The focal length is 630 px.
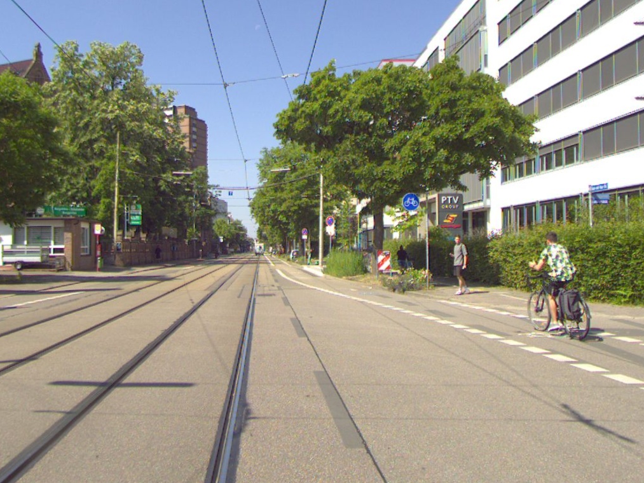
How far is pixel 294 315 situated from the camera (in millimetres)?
11717

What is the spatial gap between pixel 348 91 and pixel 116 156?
3515 cm

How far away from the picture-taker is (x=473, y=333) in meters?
9.79

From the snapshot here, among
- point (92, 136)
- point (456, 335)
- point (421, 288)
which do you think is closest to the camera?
point (456, 335)

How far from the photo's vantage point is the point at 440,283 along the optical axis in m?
20.1

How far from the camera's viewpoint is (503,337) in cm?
954

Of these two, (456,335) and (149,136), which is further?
(149,136)

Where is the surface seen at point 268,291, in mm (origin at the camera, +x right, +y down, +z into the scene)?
(-1542, 1370, 17786)

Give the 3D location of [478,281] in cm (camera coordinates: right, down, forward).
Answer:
(489, 121, 2059)

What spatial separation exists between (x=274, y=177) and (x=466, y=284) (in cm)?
4669

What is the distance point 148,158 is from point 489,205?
35.9m

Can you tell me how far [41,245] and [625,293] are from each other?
33.8 metres

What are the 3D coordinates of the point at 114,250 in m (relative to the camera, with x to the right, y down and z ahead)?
(-16.91, 0.67, 49.37)

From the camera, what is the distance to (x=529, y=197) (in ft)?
131

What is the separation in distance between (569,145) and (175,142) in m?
52.6

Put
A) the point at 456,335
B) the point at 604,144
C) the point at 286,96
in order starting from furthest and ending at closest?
the point at 604,144 > the point at 286,96 > the point at 456,335

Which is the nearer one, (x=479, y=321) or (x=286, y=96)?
(x=479, y=321)

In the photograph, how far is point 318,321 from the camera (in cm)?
1102

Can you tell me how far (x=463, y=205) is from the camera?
52414 mm

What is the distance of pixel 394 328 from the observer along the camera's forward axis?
1020 cm

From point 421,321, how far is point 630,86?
23.3m

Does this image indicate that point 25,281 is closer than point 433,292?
No

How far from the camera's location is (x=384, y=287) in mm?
19055
